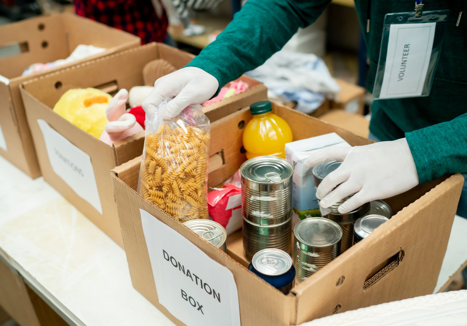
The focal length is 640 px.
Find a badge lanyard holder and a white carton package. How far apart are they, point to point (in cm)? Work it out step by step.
Badge lanyard holder: pixel (409, 53), depth ~ 107.9 cm
White carton package: pixel (306, 173), depth ~ 102.5 cm
Gap in the image plane ~ 26.9 cm
Depth gap = 107.9 - 102.5 = 5.4 cm
Distance = sqrt(gap in the image plane**2 + depth gap**2) = sqrt(26.9**2 + 5.4**2) = 27.4 cm
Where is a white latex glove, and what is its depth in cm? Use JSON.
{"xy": [365, 174], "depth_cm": 92.4}
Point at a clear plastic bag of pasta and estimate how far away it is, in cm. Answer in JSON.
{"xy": [176, 162], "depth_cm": 98.0}
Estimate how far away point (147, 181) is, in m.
0.984
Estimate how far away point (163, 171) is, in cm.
97.9
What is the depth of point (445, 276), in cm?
108.6
